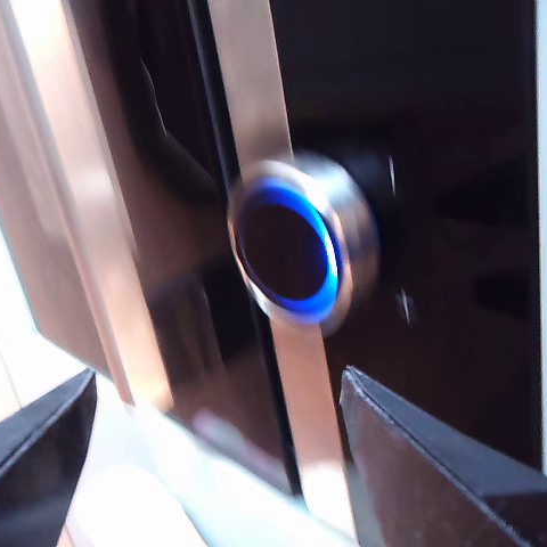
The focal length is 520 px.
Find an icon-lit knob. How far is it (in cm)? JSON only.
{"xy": [303, 236], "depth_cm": 15.1}
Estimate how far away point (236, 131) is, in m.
0.177
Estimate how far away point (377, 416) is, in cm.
10.7
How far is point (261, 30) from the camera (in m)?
0.153
